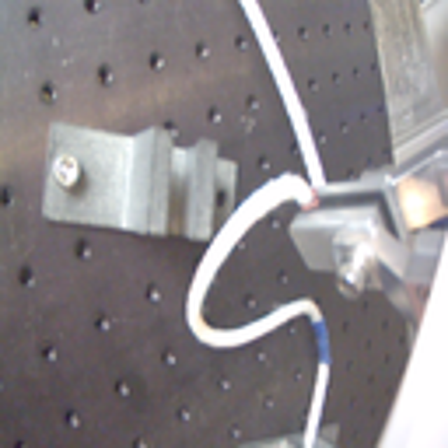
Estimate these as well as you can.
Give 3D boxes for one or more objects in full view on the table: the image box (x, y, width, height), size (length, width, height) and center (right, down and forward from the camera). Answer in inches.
1. gray metal bracket: [42, 122, 196, 120]; [3.3, 1.1, 1.1]; [-1.0, -0.4, 5.6] in

